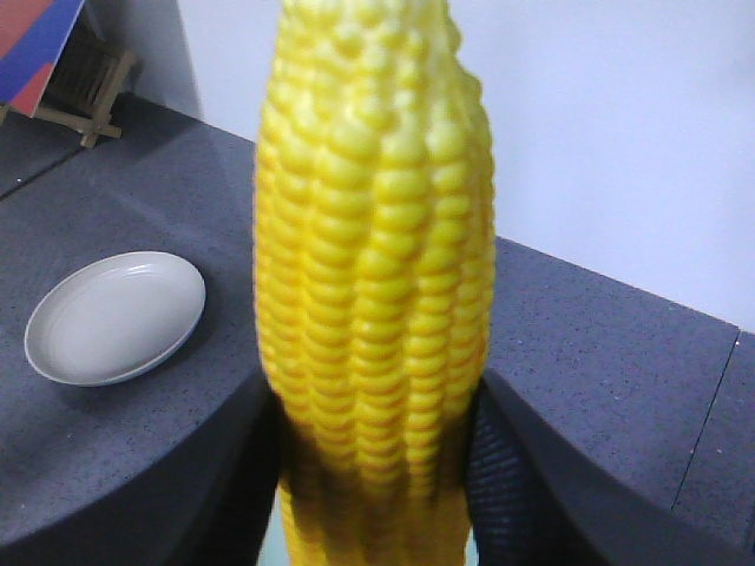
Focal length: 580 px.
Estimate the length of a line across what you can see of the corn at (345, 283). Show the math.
Actual size: about 3.8 cm
Edges: (255, 283), (491, 283)
Size in pixels = 491 - 255 = 236 px
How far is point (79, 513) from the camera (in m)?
0.069
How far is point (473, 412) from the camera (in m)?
0.103
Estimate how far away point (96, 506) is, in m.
0.070
